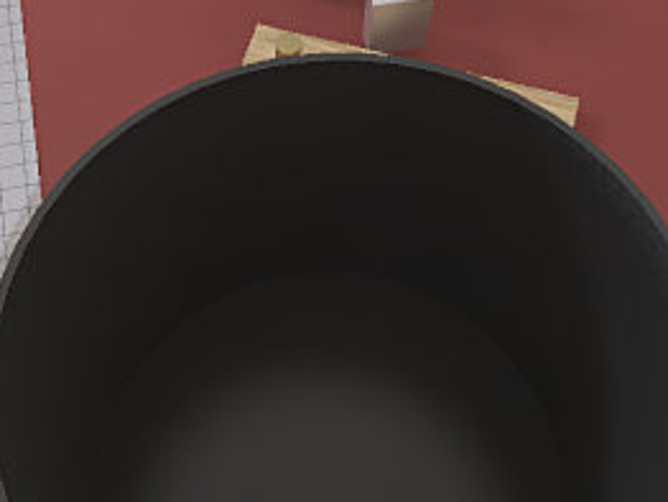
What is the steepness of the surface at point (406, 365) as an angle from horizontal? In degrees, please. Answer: 0°
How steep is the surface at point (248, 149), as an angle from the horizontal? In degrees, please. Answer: 90°
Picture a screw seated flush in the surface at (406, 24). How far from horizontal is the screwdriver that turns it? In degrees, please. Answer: 0°
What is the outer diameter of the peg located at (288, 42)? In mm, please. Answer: 16 mm
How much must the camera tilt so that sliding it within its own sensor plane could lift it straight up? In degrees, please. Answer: 63°
